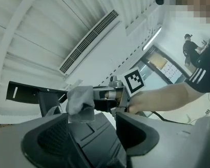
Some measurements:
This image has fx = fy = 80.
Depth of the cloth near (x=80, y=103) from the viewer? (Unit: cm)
Approximately 17.3 centimeters
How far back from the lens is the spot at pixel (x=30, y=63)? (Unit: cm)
Approximately 92.4 centimeters
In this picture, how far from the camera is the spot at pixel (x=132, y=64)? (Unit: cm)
Approximately 357.3 centimeters
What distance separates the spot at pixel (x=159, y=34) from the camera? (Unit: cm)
Approximately 290.0 centimeters
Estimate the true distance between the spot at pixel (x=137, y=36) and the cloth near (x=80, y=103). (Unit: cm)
Approximately 315.7 centimeters
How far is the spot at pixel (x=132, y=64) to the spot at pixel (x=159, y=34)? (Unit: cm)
Approximately 194.7 centimeters
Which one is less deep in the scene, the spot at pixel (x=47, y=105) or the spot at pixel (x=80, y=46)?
The spot at pixel (x=47, y=105)
